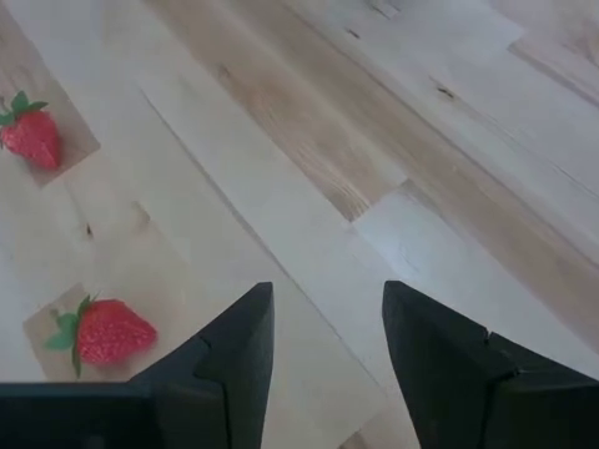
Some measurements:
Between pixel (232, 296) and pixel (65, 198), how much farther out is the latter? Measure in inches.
1.4 in

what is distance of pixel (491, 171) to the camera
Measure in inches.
9.0 in

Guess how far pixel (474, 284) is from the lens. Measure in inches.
8.1 in

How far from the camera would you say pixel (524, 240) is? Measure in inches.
8.3 in

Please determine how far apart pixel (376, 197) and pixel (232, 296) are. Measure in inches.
3.8 in

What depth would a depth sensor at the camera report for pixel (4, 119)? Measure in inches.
9.4 in

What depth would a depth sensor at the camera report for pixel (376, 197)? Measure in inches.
9.0 in

